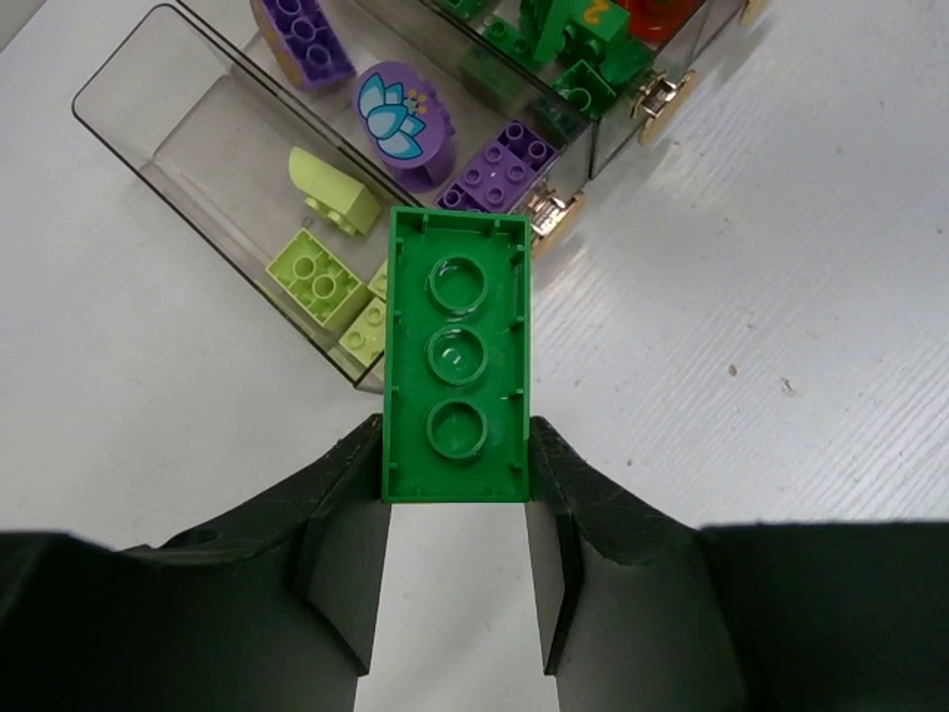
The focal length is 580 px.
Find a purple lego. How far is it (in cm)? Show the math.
Position in the image: (407, 122)
Opposite edges: (371, 143), (444, 107)
Size in the image = sqrt((444 - 371)^2 + (143 - 107)^2) = 81 px
Actual size: about 4.2 cm
Distance from the camera = focal length * actual size / size in the image = 580 * 4.2 / 81 = 30.1 cm
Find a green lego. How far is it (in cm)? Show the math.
Position in the image: (460, 292)
Opposite edges: (455, 501), (457, 213)
Size in the image = sqrt((457 - 455)^2 + (501 - 213)^2) = 288 px
Actual size: about 6.2 cm
Distance from the camera = focal length * actual size / size in the image = 580 * 6.2 / 288 = 12.5 cm
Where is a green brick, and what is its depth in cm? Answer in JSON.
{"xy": [364, 340], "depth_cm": 30.0}
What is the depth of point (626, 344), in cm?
30.4
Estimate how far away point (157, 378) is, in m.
0.340
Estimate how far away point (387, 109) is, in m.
0.302
